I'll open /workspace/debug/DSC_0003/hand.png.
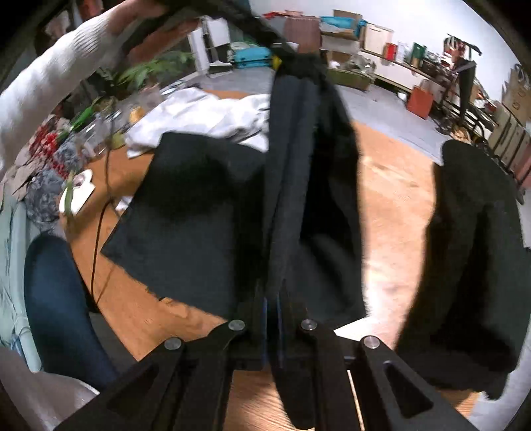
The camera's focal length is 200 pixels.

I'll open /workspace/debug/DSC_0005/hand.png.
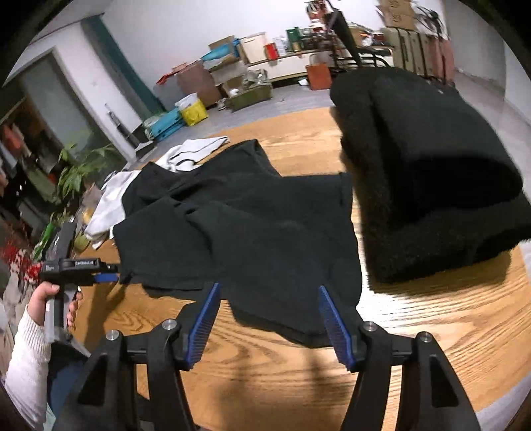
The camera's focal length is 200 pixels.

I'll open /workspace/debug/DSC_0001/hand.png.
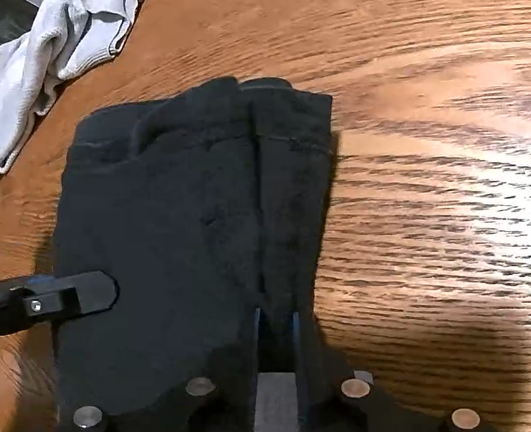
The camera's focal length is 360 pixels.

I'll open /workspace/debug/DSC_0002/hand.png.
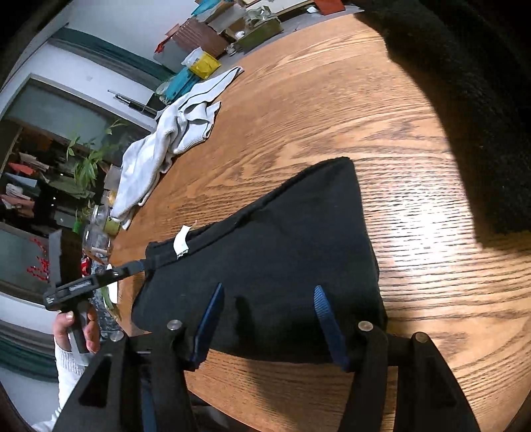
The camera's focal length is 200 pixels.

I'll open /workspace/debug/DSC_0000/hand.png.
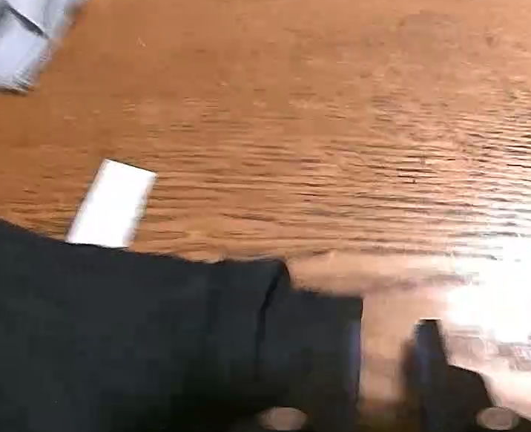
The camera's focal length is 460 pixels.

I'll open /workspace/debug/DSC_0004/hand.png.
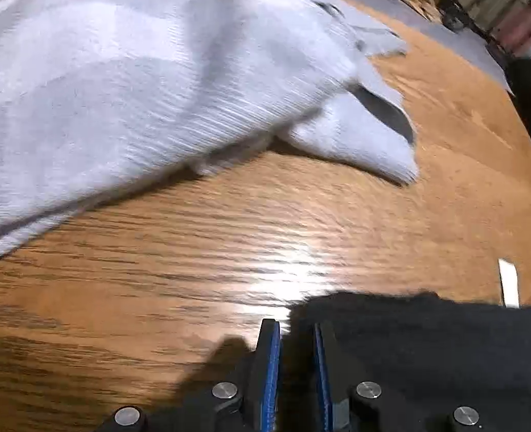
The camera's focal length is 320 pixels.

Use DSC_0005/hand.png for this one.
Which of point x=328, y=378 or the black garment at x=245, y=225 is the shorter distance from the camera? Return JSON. {"result": "point x=328, y=378"}
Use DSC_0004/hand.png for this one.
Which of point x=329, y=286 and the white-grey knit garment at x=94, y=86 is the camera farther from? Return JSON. {"result": "point x=329, y=286"}
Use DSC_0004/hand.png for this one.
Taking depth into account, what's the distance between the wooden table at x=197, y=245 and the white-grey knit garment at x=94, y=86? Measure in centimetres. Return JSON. {"result_cm": 8.9}
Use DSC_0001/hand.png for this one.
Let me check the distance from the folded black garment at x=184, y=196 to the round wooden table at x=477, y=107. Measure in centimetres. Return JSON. {"result_cm": 12.4}
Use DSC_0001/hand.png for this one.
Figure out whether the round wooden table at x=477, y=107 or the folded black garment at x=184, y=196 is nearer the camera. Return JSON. {"result": "round wooden table"}
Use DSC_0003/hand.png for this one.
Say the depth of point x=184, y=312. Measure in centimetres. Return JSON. {"result_cm": 26.8}
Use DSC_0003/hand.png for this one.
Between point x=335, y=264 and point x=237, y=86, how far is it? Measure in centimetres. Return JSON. {"result_cm": 201.5}
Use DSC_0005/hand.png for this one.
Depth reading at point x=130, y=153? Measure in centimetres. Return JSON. {"result_cm": 201.1}
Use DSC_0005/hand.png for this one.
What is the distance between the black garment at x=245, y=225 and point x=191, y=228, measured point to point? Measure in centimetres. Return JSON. {"result_cm": 9.5}
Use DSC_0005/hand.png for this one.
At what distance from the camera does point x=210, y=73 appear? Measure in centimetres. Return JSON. {"result_cm": 172.3}
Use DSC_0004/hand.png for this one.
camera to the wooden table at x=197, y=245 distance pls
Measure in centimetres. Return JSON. {"result_cm": 14.3}
